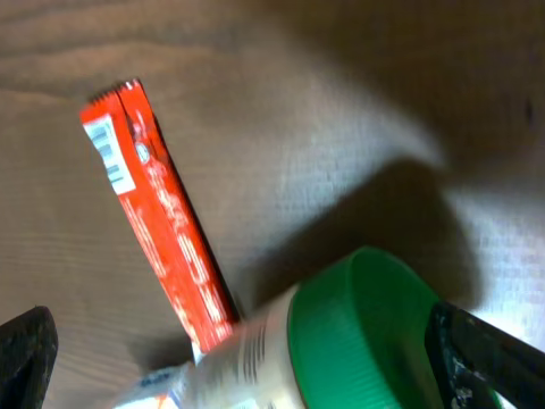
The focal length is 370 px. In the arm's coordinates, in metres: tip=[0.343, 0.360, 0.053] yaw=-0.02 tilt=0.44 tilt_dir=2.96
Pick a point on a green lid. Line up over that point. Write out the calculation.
Green lid: at (363, 305)
Where the gripper would land: (302, 240)
Gap right in the picture ≈ 0.029 m
Gap up in the picture ≈ 0.006 m (measured parallel to the ground, though from here the point appears below the landing spot)
Picture right, in the arm's axes = (cos(yaw), sin(yaw)) = (cos(-0.02), sin(-0.02)) = (1.000, -0.020)
Picture up, in the arm's axes = (-sin(yaw), cos(yaw)) = (0.020, 1.000)
Move = gap right × picture right + gap up × picture up = 0.029 × (1.000, -0.020) + 0.006 × (0.020, 1.000) = (0.029, 0.005) m
Goal = tip + move = (0.343, 0.360) + (0.029, 0.005) = (0.372, 0.365) m
Distance to move = √(0.029² + 0.005²) = 0.029 m
Lined up already (within 0.02 m)? 0.029 ≥ 0.02, so no
